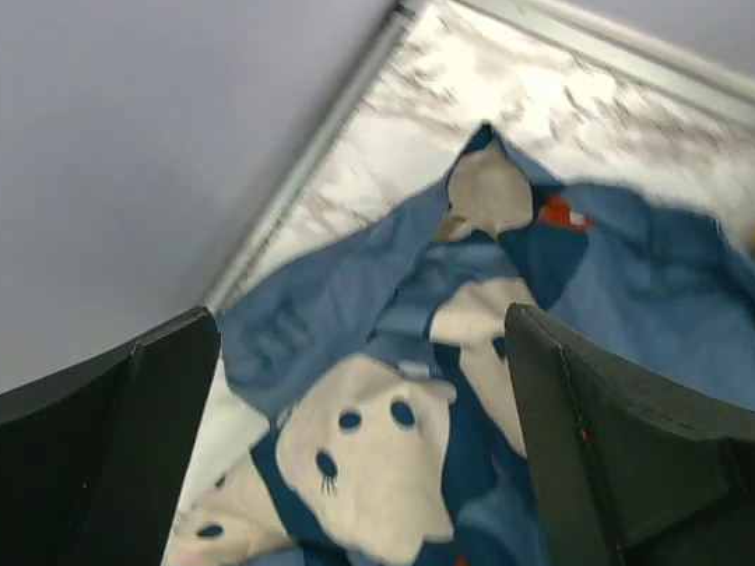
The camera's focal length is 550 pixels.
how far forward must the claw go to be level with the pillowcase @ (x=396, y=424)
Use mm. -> 46 mm.
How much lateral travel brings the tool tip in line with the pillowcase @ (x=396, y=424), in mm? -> Right by 13 mm.
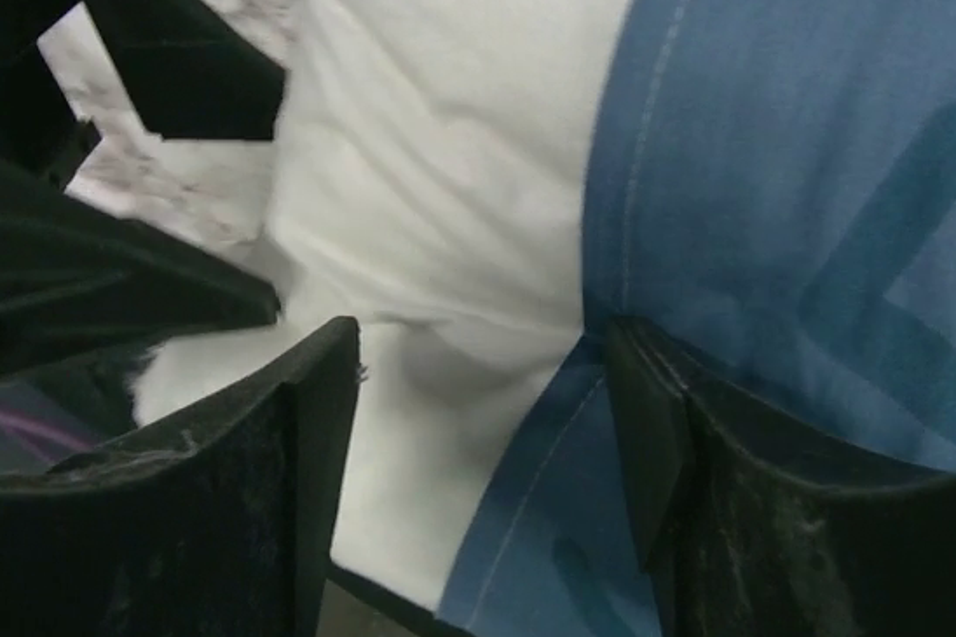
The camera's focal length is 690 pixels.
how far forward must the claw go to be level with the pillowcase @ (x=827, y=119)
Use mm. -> 7 mm.
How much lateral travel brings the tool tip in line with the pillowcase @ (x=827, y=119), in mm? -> Right by 59 mm.
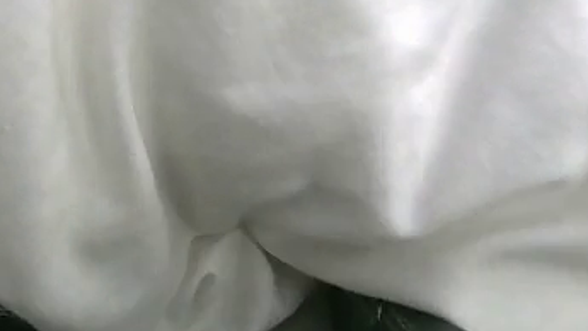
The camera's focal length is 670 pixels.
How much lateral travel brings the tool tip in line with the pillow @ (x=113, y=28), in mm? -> Left by 9 mm.
